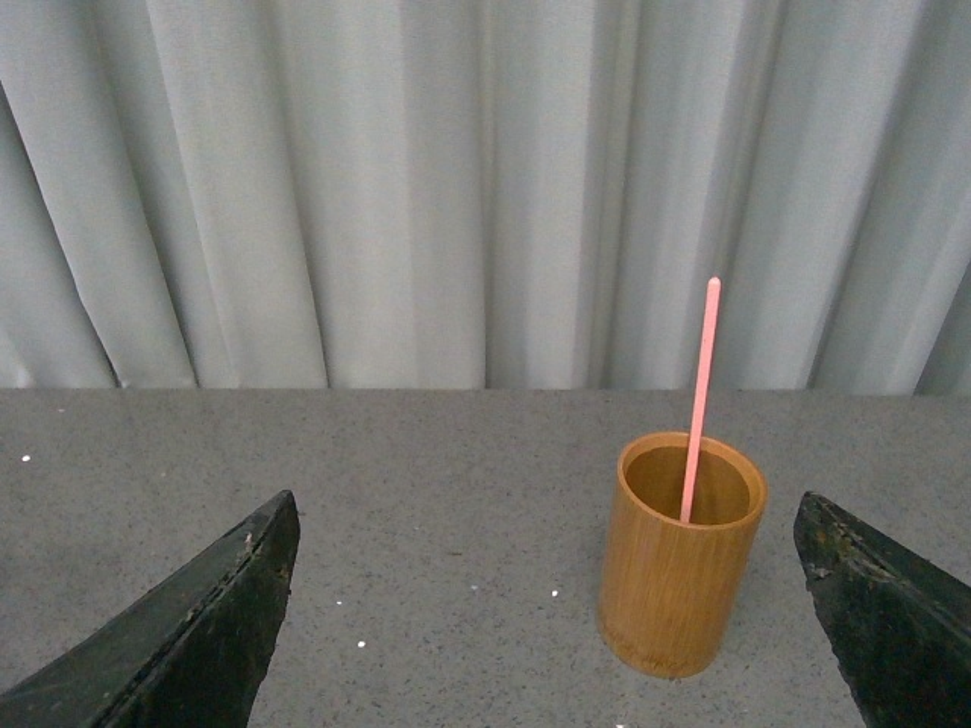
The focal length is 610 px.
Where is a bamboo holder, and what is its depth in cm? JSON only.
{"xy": [672, 572], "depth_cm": 32.4}
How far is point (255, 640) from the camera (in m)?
0.084
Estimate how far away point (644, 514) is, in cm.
31.8
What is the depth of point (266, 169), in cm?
53.0
